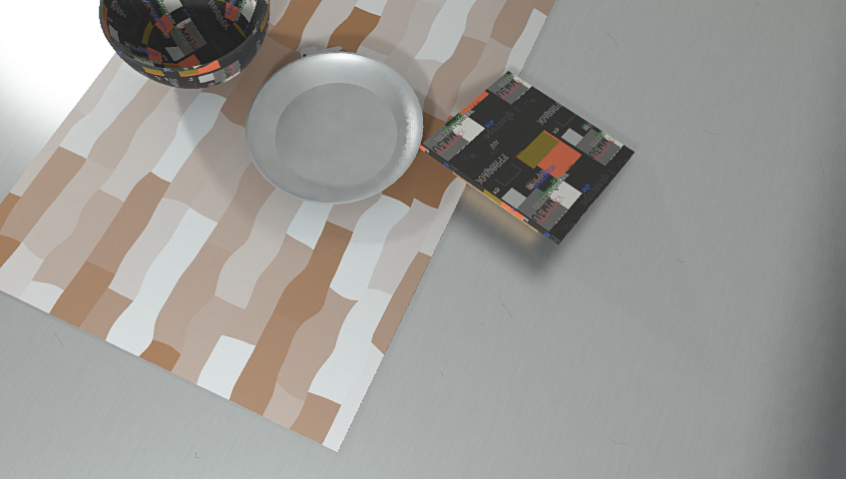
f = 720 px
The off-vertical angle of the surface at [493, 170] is 73 deg.
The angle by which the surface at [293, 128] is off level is 0 deg.
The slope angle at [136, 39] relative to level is 58 deg.
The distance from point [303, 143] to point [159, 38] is 194 millimeters.
